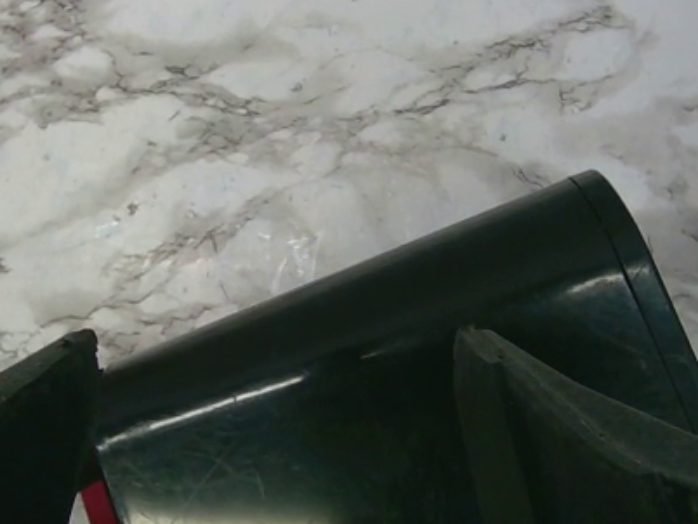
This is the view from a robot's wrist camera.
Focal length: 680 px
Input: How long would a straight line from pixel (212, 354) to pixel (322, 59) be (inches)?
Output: ~9.5 in.
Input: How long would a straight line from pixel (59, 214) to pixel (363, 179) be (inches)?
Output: ~8.1 in.
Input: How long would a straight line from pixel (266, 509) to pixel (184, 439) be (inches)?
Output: ~1.3 in.
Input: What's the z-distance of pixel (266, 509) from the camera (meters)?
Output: ~0.209 m.
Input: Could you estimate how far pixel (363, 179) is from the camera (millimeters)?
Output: ~399 mm.
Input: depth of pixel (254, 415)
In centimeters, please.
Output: ~20.9 cm.
